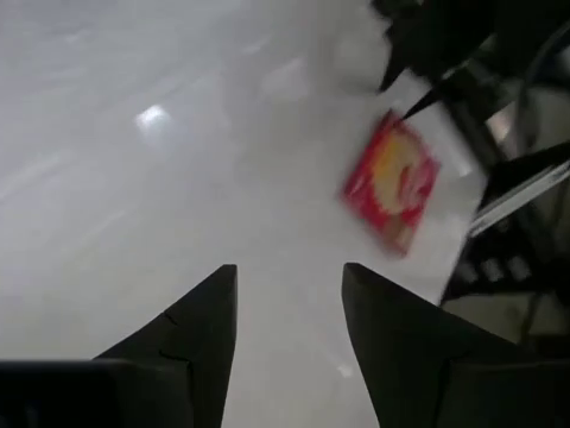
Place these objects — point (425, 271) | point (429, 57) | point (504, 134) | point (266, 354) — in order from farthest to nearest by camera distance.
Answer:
point (504, 134)
point (425, 271)
point (429, 57)
point (266, 354)

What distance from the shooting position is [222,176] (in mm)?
323

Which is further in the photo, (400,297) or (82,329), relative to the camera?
(82,329)

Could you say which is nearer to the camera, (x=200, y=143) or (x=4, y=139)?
(x=4, y=139)

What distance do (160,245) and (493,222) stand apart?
48.9cm

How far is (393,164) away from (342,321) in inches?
7.49

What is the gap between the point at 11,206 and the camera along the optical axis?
8.80 inches

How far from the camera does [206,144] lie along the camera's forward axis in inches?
12.59

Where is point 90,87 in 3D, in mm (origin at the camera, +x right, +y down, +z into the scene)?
(-142, -92, 269)

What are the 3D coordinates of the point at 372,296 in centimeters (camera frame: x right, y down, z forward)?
(1.8, 1.8, 8.4)

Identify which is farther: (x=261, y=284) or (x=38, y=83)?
(x=261, y=284)

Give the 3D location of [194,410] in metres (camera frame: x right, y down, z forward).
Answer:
(-0.015, 0.032, 0.062)

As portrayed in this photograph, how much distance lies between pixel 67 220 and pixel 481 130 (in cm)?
60.0

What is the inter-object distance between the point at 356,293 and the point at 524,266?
2.323ft

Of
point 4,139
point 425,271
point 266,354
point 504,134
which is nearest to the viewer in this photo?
point 4,139

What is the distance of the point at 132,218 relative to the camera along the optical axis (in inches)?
10.59

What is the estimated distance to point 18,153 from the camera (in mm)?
232

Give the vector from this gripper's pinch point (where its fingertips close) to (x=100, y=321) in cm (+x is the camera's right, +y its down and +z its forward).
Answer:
(-12.2, 5.0, 13.2)

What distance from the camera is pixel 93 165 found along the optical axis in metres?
0.259

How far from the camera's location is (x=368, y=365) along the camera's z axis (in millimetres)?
87

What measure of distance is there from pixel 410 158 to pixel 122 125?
1.087 ft

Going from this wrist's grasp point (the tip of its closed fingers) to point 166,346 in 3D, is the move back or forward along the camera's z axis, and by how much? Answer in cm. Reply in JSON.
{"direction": "back", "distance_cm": 5.0}

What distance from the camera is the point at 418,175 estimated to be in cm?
47.4

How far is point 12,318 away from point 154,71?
0.677 ft

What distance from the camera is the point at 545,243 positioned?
673 millimetres

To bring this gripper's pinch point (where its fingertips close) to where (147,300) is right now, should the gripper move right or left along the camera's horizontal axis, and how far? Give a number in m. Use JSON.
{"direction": "left", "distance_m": 0.098}

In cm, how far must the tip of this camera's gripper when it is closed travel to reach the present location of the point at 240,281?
21.0
